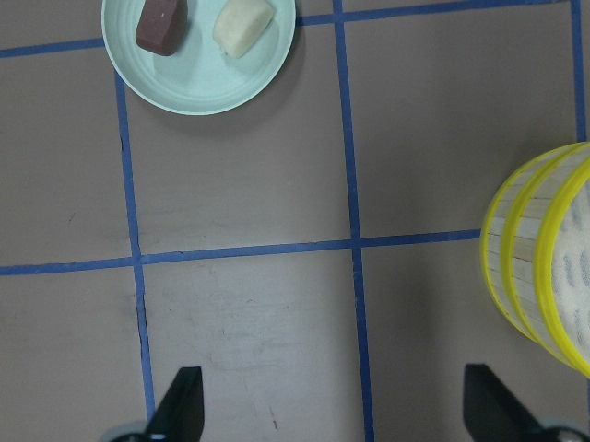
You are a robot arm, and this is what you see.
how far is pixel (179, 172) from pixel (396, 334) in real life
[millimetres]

They're about 294 mm apart.

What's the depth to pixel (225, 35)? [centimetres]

It's 41.9 cm away.

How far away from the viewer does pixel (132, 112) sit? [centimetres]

46.3 cm.

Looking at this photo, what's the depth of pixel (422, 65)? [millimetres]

The camera is 447 mm from pixel (422, 65).

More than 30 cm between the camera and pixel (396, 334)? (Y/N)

Y

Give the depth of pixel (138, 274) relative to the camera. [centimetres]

That's 47.0 cm.

